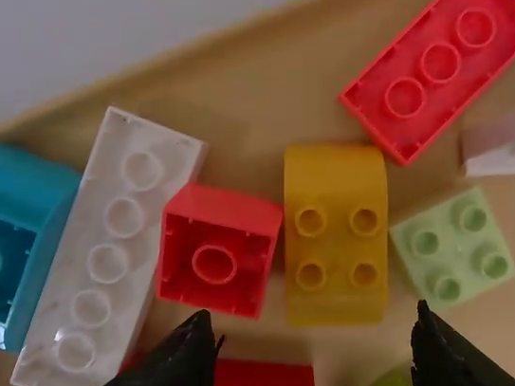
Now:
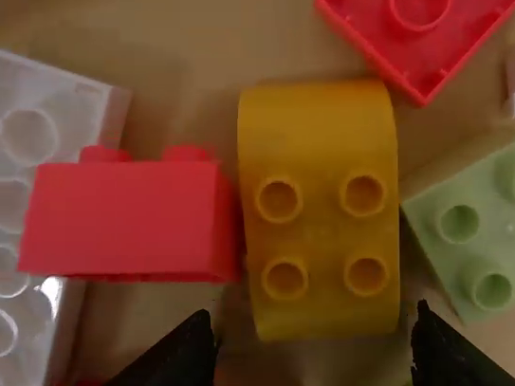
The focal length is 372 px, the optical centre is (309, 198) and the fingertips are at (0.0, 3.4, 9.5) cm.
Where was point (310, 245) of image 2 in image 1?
[329, 252]
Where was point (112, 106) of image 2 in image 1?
[199, 154]
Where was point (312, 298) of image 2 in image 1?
[328, 289]
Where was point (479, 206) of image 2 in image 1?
[439, 233]
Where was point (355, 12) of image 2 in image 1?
[363, 104]
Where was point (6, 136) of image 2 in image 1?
[126, 169]
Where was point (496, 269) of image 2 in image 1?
[450, 276]
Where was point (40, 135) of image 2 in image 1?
[147, 170]
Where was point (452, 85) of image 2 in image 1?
[424, 153]
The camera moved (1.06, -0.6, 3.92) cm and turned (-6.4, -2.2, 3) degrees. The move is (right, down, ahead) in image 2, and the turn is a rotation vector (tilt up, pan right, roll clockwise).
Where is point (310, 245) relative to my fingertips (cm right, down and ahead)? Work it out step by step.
Same point in image 1: (329, 252)
Lens distortion: small
Without the rotation = (329, 252) rotated by (6.4, 2.2, -3) degrees = (345, 209)
Disparity in y = 209 - 245 = -36 px
Pixels from centre = 209 - 198 = 11 px
Depth = (focal length × move down - pixels from centre × move ahead) / disparity = (372 × (-0.6) - 11 × 3.92) / (-36) = (-223.2 - 43.12) / (-36) = -266.32 / (-36) = 7.4 cm
Right of the camera = (x - centre x) × depth / focal length = (310 - 309) × 7.4 / 372 = 0.0 cm
Down from the camera = (y - centre y) × depth / focal length = (245 - 198) × 7.4 / 372 = 0.9 cm
From the fingertips = (right, down, depth) - fingertips = (0.0, 0.9, 7.4) - (0.0, 3.4, 9.5) = (0.0, -2.5, -2.1) cm
If I closed now, would that point be between the fingertips? no
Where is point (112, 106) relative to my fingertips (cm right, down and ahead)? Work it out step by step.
Same point in image 1: (199, 154)
Lens distortion: small
Without the rotation = (199, 154) rotated by (6.4, 2.2, -3) degrees = (209, 117)
Disparity in x = 209 - 112 = 97 px
Pixels from centre = 209 - 309 = -100 px
Depth = (focal length × move right - pixels from centre × move ahead) / disparity = (372 × 1.06 - (-100) × 3.92) / 97 = (394.32 - (-392)) / 97 = 786.32 / 97 = 8.1 cm
Right of the camera = (x - centre x) × depth / focal length = (112 - 309) × 8.1 / 372 = -4.3 cm
Down from the camera = (y - centre y) × depth / focal length = (106 - 198) × 8.1 / 372 = -2.0 cm
From the fingertips = (right, down, depth) - fingertips = (-4.3, -2.0, 8.1) - (0.0, 3.4, 9.5) = (-4.3, -5.4, -1.4) cm
If I closed now, would that point be between the fingertips? no
